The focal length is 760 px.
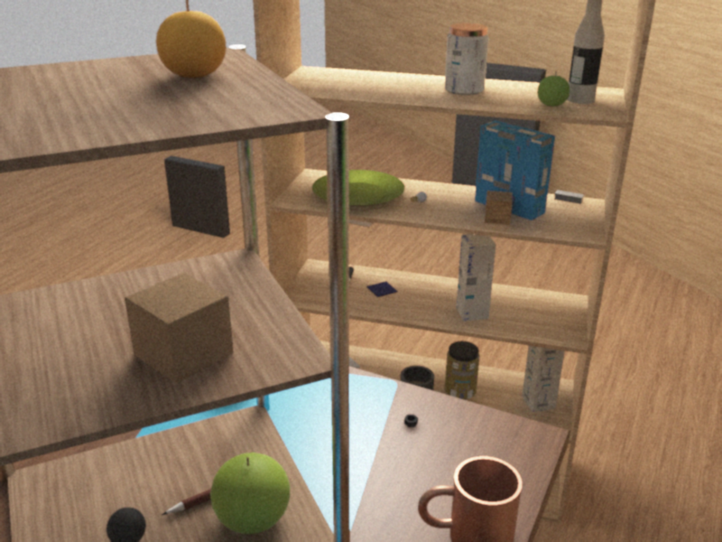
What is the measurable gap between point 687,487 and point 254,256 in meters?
1.756

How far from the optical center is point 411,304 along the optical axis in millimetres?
1931

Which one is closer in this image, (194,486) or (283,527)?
(283,527)

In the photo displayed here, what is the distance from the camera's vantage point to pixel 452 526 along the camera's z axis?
0.802m

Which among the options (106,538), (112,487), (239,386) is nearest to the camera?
(239,386)

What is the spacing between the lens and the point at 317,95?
1.658 m

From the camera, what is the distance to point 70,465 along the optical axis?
89.7 centimetres

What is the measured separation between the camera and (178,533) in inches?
31.78

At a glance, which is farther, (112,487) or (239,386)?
(112,487)

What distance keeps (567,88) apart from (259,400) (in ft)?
3.167

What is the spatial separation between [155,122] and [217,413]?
0.533 metres

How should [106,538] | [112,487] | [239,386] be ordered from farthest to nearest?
[112,487] → [106,538] → [239,386]

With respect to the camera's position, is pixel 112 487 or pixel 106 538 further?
pixel 112 487

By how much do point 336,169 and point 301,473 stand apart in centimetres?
45.3

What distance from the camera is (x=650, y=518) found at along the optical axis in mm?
2032

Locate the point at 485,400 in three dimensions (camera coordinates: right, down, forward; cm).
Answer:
(33.4, 34.6, 202.3)

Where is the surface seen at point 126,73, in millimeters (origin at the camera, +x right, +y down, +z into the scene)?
(-211, -178, 681)

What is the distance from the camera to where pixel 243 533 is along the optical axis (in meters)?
0.788

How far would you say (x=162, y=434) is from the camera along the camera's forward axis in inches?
37.22

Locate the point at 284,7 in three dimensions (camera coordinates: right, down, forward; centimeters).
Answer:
(-17.4, -60.2, 173.0)

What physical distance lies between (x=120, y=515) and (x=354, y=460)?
0.915 ft

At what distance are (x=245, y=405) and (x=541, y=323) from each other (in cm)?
103.3

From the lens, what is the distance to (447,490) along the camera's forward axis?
78.1cm
